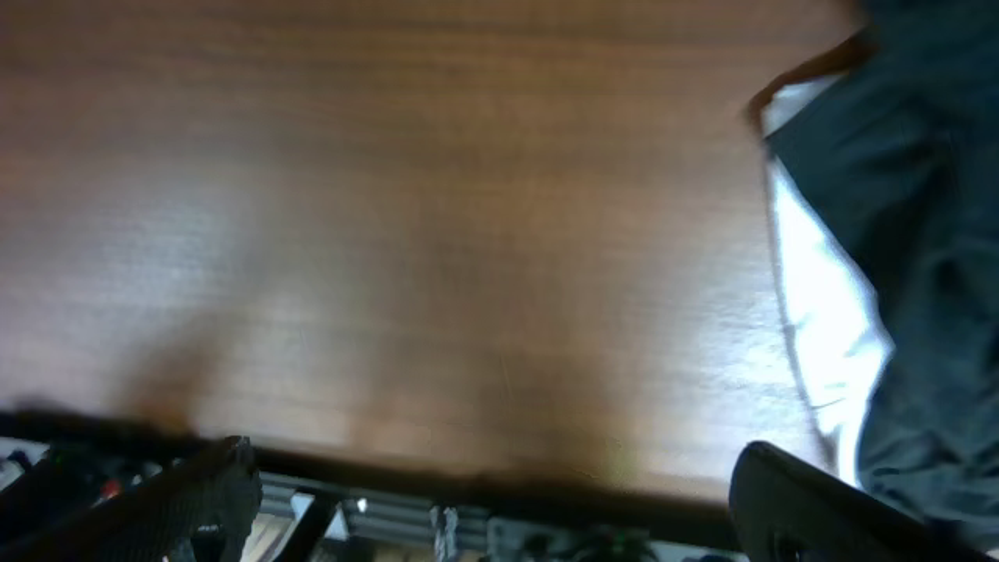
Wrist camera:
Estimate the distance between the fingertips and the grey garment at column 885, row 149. 9.7 inches.
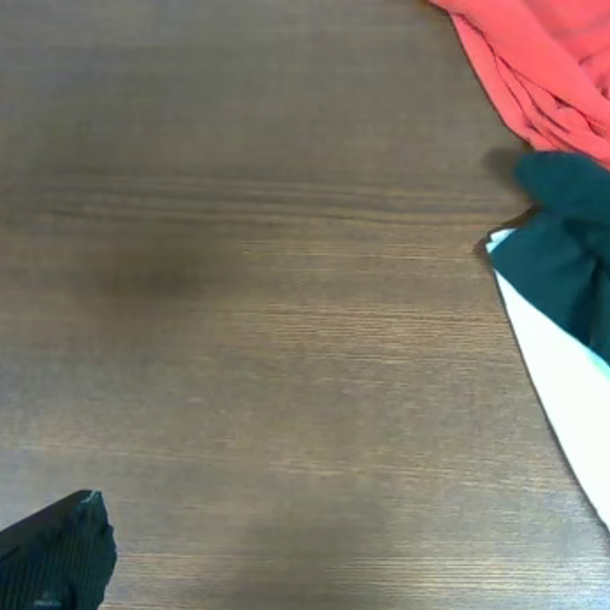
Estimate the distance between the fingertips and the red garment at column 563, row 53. 16.7 inches.
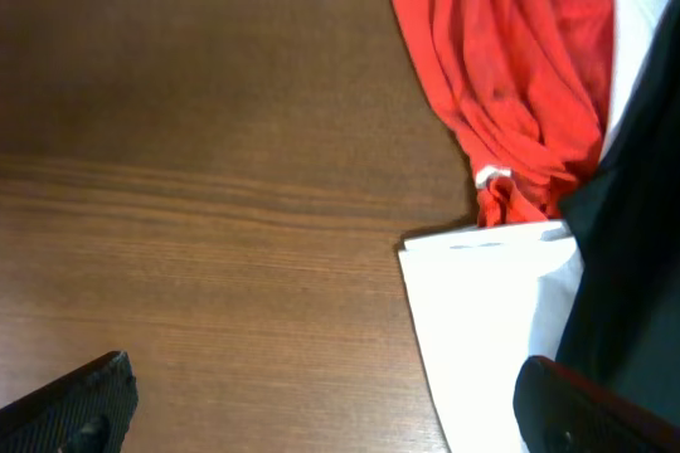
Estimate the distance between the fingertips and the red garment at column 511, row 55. 10.6 inches.
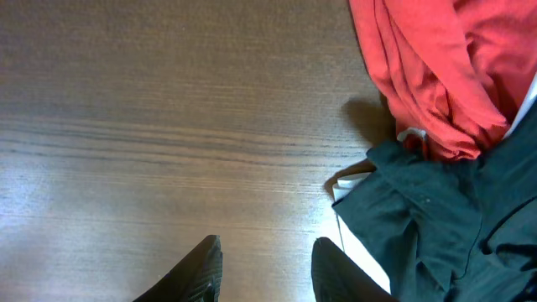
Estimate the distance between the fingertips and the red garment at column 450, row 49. 7.6 inches.
